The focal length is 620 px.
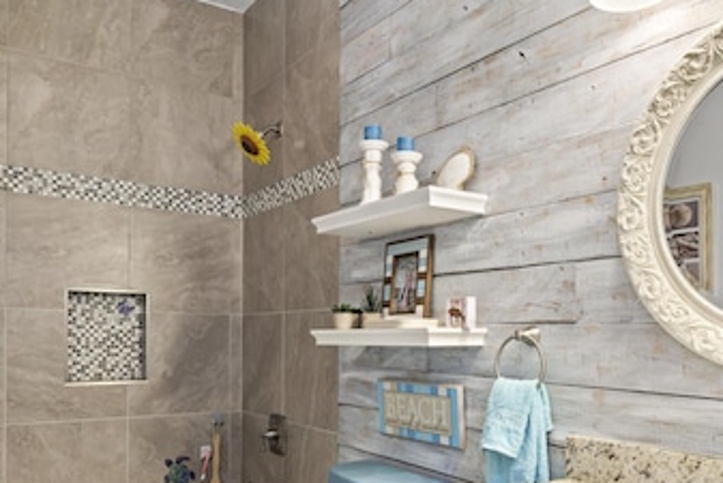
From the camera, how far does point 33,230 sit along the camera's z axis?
261 cm

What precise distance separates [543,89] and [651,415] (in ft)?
2.60

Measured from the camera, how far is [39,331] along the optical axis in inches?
101

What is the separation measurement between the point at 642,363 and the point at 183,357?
2.16 m

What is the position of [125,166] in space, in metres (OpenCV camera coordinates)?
(-1.02, -0.31, 2.83)

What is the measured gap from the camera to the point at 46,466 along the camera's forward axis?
8.21 ft

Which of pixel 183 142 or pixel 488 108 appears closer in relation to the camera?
pixel 488 108

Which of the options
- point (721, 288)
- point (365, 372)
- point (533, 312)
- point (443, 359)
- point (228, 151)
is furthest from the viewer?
point (228, 151)

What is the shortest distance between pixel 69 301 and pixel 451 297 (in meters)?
1.73

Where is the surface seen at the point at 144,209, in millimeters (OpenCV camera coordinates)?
(-949, -126, 2852)

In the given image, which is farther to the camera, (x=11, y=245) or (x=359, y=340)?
(x=11, y=245)

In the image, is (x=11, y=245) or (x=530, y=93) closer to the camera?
(x=530, y=93)

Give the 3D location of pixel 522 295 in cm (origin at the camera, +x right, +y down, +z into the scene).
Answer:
(40, 14, 151)

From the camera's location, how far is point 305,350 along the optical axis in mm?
2454

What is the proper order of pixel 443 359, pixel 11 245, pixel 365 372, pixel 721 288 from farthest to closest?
pixel 11 245 → pixel 365 372 → pixel 443 359 → pixel 721 288

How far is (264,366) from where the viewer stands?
2.74 metres

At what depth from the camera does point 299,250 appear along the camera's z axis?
2.58m

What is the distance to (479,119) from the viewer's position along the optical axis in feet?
5.58

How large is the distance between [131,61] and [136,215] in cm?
67

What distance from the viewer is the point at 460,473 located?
163cm

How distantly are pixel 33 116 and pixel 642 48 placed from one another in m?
2.33

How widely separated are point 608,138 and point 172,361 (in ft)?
7.09

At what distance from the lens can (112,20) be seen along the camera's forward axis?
2874 millimetres
